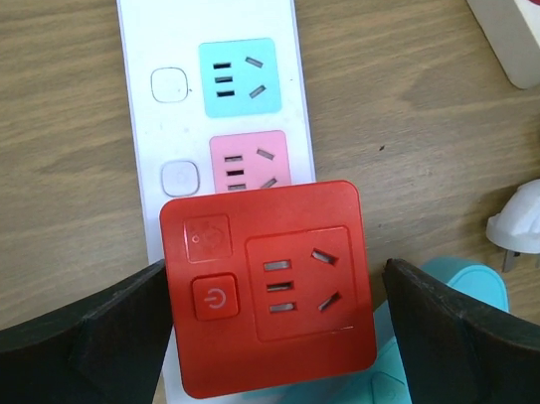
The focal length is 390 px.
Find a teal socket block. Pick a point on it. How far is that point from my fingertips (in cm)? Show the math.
Where the fingertips would meet: pixel (282, 265), depth: about 14.9 cm
Teal socket block: pixel (239, 68), depth: about 17.2 cm
Ahead = object depth - fingertip depth = 17.2 - 14.9 = 2.3 cm
Right of the fingertips: about -2.0 cm
Down from the fingertips: about -8.5 cm
Straight-line distance = sqrt(ahead^2 + right^2 + down^2) = sqrt(2.3^2 + (-2.0)^2 + (-8.5)^2) = 9.0 cm
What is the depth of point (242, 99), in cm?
17.2
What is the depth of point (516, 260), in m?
0.219
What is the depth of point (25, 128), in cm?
19.0
